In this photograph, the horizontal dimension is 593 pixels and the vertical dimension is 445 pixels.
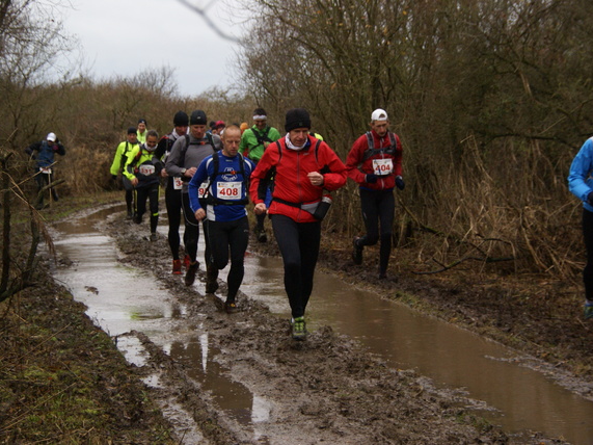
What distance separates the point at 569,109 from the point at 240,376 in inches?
246

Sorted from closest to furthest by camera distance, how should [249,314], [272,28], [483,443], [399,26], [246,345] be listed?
[483,443] → [246,345] → [249,314] → [399,26] → [272,28]

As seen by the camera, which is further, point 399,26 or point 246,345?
point 399,26

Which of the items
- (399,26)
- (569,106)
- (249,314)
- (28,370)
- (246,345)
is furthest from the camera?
(399,26)

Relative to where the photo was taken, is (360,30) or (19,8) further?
(360,30)

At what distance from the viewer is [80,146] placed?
1207 inches

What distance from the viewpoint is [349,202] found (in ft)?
47.1

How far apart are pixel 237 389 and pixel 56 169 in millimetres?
23710

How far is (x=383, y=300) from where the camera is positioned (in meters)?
8.98

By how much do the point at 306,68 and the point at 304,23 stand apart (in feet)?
5.23

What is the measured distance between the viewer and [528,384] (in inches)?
226

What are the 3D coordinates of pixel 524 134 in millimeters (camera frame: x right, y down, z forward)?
(3083, -1184, 10709)

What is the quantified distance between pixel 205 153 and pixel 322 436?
5891mm

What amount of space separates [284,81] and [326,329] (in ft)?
35.1

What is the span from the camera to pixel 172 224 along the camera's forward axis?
1084 centimetres

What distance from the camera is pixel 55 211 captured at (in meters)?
21.7

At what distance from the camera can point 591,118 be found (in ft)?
32.9

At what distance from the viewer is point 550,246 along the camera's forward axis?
9771mm

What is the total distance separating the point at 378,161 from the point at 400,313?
8.01ft

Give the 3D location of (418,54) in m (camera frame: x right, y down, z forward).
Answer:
(1.92, -2.65, 12.57)

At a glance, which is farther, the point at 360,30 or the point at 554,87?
the point at 360,30

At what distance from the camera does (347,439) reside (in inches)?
183

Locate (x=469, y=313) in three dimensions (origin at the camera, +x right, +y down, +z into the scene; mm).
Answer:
(1781, 933, 8157)
